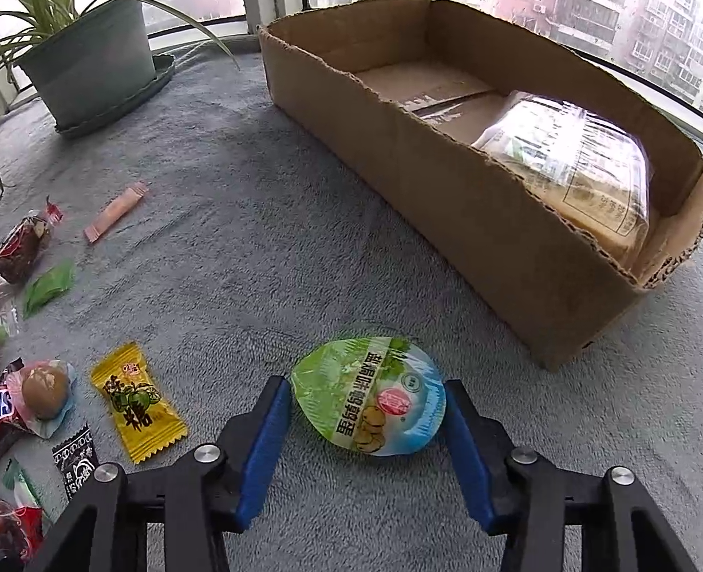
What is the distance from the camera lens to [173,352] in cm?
13.3

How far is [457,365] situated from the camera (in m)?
0.127

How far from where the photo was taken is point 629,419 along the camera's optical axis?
0.354 ft

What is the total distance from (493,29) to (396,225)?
0.649 ft

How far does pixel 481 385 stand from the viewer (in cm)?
12.2

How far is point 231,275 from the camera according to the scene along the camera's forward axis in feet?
0.500

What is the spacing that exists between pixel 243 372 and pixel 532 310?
109 millimetres

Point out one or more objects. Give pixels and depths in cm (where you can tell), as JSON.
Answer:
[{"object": "grey blanket", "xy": [256, 176], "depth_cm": 18.8}, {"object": "green egg pack", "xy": [368, 396], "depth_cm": 10.4}, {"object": "large clear bag", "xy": [577, 164]}, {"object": "cardboard box", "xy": [417, 176], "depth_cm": 12.9}]

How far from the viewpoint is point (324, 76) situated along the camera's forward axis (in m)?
0.139

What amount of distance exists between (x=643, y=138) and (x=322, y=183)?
0.208 meters

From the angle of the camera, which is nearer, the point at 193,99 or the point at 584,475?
the point at 584,475

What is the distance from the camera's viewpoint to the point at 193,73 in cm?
28.9

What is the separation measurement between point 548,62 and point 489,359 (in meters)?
0.216

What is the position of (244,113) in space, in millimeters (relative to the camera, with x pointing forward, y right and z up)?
(228, -78, 126)

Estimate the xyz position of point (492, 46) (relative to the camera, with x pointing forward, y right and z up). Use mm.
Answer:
(215, 109, 190)

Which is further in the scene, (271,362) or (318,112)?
(318,112)

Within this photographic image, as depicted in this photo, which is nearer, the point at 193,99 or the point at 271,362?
the point at 271,362

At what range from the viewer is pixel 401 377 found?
10.7 centimetres
